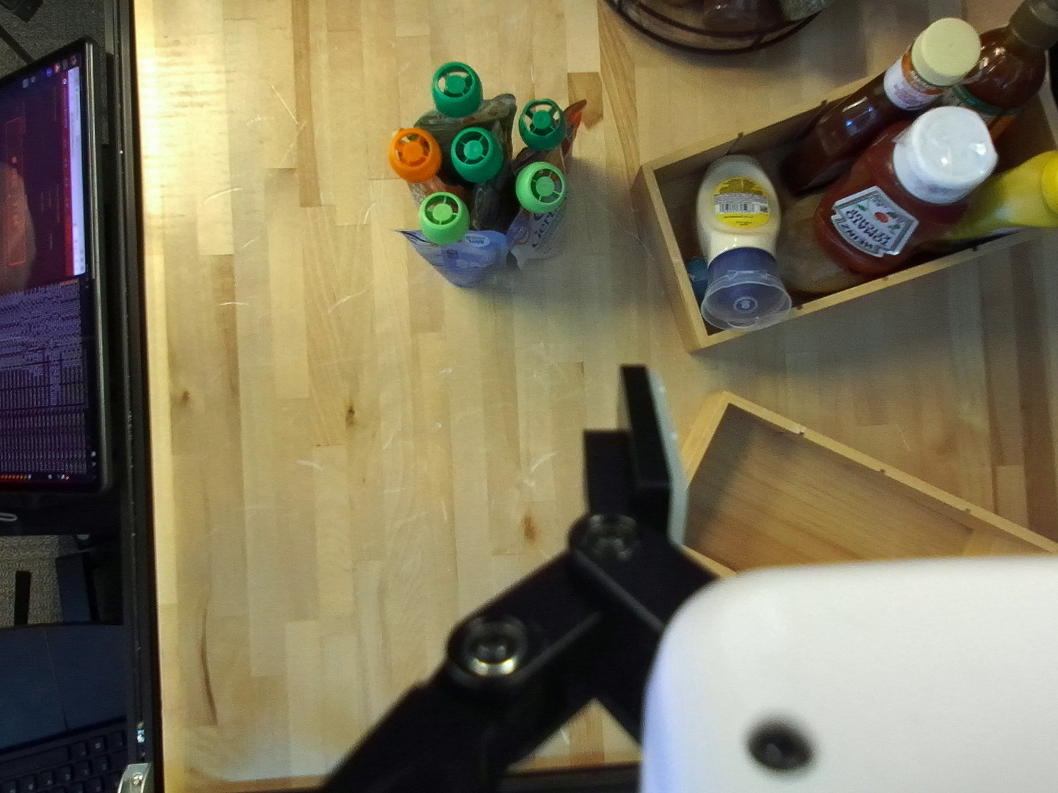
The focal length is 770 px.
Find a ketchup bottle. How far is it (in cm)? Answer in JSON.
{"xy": [887, 199], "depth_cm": 49.4}
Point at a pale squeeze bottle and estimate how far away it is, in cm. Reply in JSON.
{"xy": [740, 236], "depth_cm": 55.4}
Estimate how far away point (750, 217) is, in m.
0.569
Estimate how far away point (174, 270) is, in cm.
63.0
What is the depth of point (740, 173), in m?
0.594
